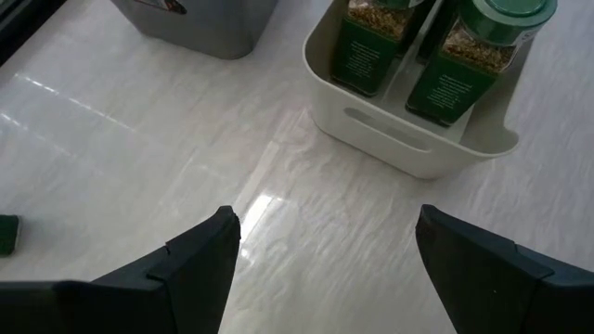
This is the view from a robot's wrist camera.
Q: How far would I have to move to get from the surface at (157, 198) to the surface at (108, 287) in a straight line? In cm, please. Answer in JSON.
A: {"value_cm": 21.4}
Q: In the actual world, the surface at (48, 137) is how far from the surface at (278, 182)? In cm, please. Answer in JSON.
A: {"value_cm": 20.2}
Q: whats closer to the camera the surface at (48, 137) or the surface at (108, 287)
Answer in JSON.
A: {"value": "surface at (108, 287)"}
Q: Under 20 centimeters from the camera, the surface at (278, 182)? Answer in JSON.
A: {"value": false}
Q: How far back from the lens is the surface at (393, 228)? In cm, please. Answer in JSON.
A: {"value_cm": 23.2}
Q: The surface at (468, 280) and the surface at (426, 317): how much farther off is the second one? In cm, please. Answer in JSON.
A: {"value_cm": 13.6}
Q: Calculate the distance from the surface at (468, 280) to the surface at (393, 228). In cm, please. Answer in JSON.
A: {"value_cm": 15.8}
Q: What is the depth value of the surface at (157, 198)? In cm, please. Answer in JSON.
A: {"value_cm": 23.9}
